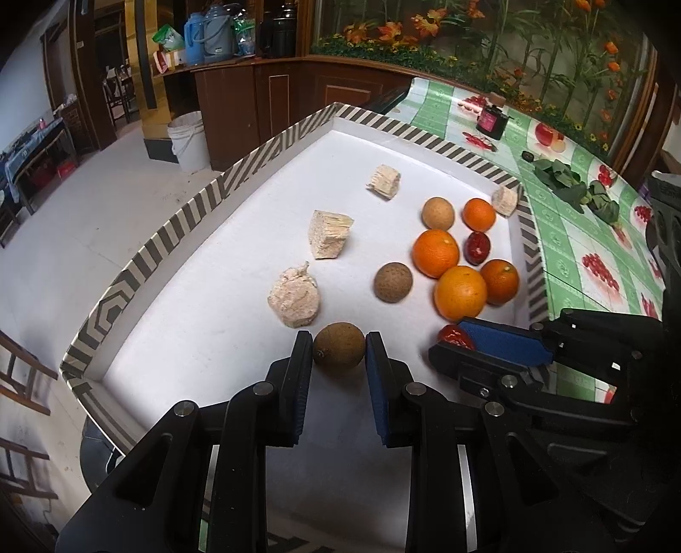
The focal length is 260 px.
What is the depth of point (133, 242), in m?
1.119
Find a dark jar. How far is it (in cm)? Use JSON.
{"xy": [490, 119], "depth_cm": 36.9}
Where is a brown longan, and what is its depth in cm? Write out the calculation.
Pixel: (339, 349)
Edges: (325, 326), (352, 370)
Size in pixels = sqrt((352 - 325)**2 + (370 - 326)**2) = 52 px
True size ~ 2.3 cm
Depth = focal length * true size / size in pixels = 260 * 2.3 / 52 = 11.5 cm
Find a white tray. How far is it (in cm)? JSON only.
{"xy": [204, 340], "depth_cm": 12.3}
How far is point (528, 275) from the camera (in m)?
0.160
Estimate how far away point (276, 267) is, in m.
0.155
